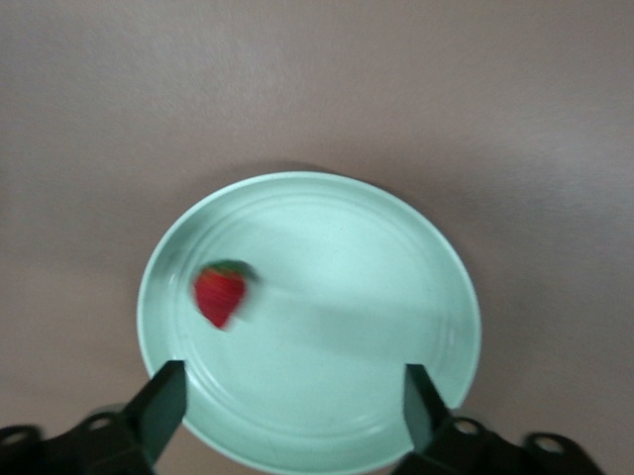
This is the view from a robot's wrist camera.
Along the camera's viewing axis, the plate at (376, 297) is 233 millimetres out.
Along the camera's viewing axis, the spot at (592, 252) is 222 millimetres out.
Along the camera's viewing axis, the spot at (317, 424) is 259 millimetres out.
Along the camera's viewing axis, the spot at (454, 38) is 195 millimetres out.
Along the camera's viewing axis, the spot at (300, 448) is 258 millimetres out.
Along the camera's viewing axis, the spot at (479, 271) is 230 millimetres out.
